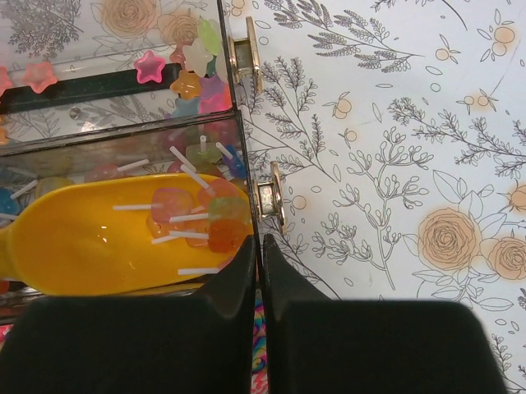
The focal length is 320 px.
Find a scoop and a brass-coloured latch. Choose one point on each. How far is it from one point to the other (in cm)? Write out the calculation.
Scoop: at (70, 245), depth ≈ 16.7 cm
Brass-coloured latch: at (267, 193), depth ≈ 15.5 cm
Gap across the image ≈ 10.6 cm
Depth gap = 16.7 − 15.5 = 1.2 cm
Straight-line distance = √(gap across the image² + depth gap²) = √(10.6² + 1.2²) = 10.7 cm
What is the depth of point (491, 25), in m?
0.21
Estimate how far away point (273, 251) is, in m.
0.12
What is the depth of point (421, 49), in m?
0.21
